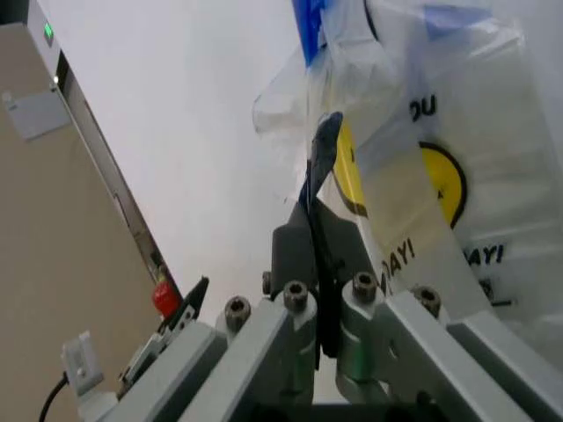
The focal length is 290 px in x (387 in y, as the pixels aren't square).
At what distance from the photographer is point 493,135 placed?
1.022ft

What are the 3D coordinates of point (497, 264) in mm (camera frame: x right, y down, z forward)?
(269, 47, 349)

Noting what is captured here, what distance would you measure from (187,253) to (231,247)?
0.190 metres

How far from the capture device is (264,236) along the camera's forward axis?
60.0cm

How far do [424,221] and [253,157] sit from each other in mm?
312

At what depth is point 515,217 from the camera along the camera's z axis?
0.326m

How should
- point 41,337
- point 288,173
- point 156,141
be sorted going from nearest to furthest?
1. point 288,173
2. point 156,141
3. point 41,337

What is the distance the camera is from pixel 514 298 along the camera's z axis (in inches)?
13.72

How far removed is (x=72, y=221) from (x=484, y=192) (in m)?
2.184

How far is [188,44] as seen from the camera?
0.548 m

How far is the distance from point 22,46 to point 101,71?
5.623 feet

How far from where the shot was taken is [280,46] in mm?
443

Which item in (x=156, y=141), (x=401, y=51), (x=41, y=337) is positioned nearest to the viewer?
(x=401, y=51)

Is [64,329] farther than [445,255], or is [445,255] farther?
[64,329]

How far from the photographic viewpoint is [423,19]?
1.027ft

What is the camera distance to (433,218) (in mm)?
355

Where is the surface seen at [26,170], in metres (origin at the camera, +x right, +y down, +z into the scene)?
(-1.527, -0.191, 1.716)

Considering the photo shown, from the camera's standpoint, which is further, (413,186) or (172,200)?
(172,200)

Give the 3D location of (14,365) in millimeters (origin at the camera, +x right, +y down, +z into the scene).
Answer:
(-1407, 608, 1511)

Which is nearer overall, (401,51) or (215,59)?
(401,51)

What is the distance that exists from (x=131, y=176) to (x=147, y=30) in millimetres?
358

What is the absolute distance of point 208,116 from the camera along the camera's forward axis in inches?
22.80

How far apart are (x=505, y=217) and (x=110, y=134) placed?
92.5cm
